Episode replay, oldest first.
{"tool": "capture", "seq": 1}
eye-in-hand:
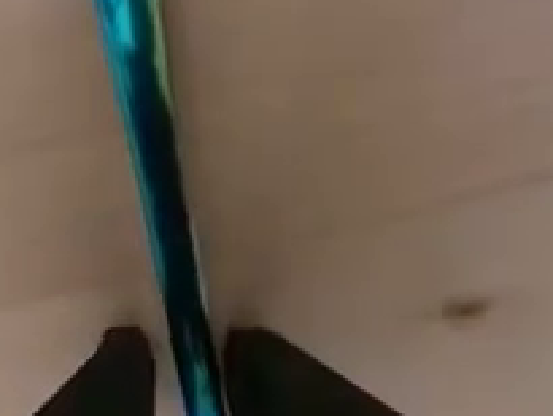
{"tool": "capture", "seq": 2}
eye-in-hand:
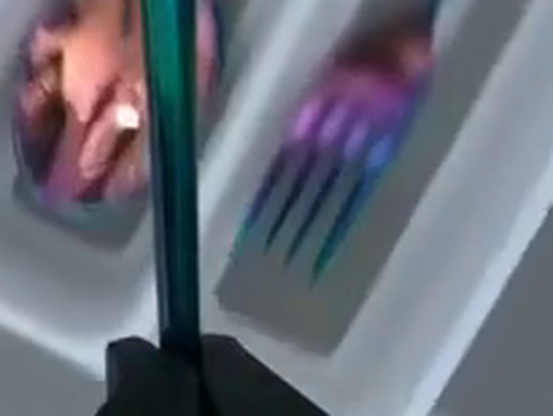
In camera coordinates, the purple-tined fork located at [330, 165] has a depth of twenty centimetres.
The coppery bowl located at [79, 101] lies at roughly nineteen centimetres from the camera.
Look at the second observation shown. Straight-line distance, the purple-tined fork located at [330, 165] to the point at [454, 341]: five centimetres.
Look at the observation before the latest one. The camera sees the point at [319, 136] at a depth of eight centimetres.
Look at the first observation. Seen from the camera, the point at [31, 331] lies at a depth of eight centimetres.
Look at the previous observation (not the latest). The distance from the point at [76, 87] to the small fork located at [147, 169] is one centimetre.
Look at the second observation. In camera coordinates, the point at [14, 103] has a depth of nineteen centimetres.
